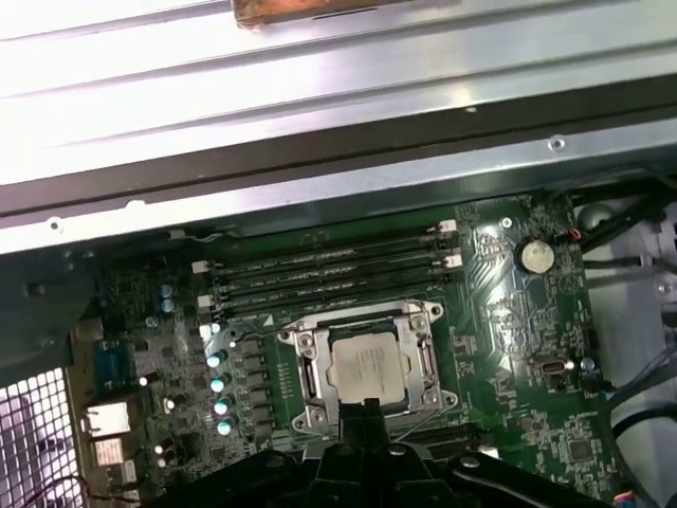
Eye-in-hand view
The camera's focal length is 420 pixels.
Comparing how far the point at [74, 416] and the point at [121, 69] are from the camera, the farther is the point at [121, 69].
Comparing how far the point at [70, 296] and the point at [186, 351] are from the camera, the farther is the point at [186, 351].
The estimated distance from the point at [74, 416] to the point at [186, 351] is 7cm.
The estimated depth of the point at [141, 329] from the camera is 26cm.
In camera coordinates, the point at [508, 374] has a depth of 26cm.
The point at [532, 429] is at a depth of 26cm.
